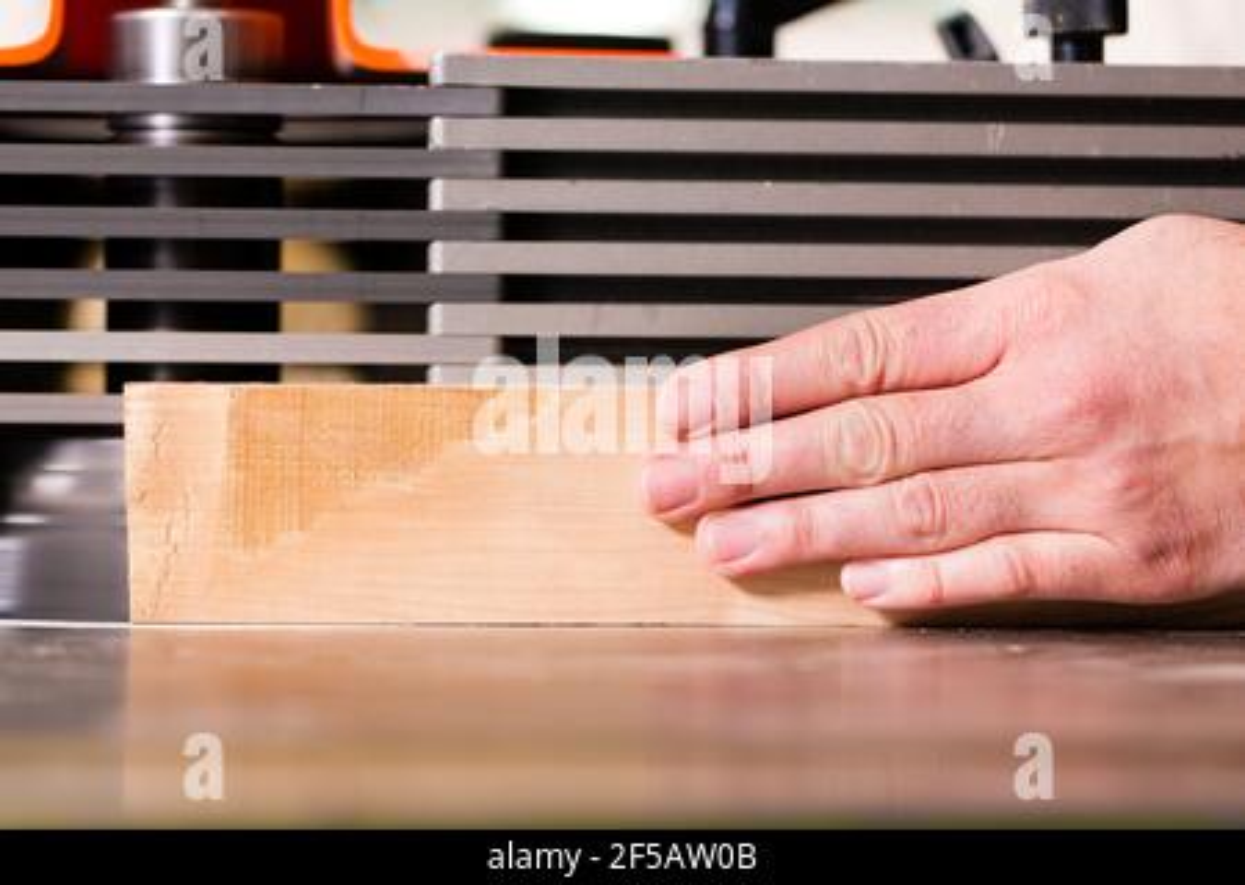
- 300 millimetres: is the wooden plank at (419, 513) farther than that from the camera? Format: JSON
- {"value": true}
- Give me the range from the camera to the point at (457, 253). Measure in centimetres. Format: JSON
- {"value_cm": 84.7}
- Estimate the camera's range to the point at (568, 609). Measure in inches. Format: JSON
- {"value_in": 30.6}
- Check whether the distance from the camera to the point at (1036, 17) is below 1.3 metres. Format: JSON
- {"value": true}
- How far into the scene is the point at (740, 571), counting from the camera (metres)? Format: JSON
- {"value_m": 0.773}
